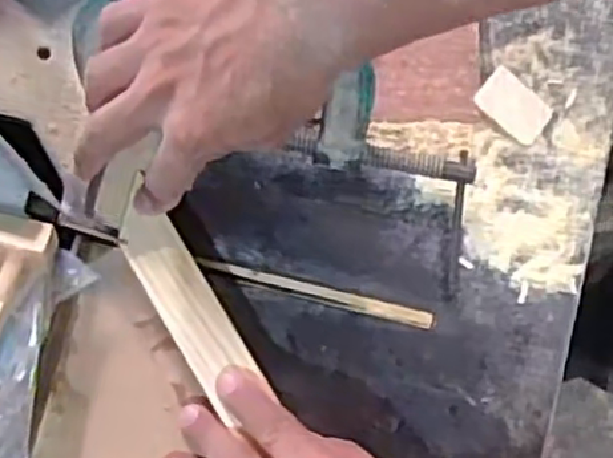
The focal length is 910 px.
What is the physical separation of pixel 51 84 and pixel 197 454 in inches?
9.73

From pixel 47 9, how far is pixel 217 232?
0.18 meters

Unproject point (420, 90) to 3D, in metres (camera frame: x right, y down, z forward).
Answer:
(0.071, -0.086, 0.570)

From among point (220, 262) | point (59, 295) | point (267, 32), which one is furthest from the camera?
point (220, 262)

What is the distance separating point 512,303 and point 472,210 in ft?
0.20

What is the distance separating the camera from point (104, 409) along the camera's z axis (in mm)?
527

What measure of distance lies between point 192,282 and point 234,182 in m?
0.07

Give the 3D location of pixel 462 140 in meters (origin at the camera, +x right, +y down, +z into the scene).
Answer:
(0.097, -0.055, 0.567)

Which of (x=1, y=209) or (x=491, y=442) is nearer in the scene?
(x=1, y=209)

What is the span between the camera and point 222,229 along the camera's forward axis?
558mm

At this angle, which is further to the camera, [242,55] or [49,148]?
[49,148]

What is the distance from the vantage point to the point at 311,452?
1.574 feet

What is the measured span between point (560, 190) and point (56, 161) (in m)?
0.31

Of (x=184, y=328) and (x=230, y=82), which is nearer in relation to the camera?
(x=230, y=82)

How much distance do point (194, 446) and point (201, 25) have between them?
0.23 meters

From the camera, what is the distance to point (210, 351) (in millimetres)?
512

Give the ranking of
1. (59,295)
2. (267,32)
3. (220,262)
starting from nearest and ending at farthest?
(267,32) < (59,295) < (220,262)

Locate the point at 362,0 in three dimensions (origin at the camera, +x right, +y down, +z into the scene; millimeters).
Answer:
(25, -100, 404)

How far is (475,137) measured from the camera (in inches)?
22.30

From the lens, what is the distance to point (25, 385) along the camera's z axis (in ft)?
1.56

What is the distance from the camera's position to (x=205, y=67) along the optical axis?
0.45 metres

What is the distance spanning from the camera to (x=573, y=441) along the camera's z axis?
1282 millimetres

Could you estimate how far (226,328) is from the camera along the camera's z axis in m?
0.52
